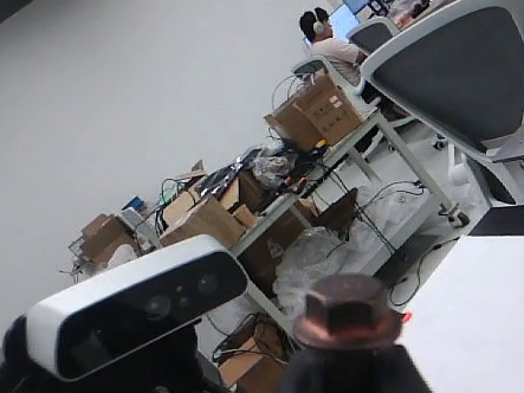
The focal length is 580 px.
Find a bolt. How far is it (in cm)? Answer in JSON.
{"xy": [348, 313], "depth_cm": 10.1}
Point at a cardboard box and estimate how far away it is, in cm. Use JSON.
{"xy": [253, 372], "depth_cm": 210.2}
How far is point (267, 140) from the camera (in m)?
2.476
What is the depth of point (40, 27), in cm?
315.4
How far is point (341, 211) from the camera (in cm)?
250.4
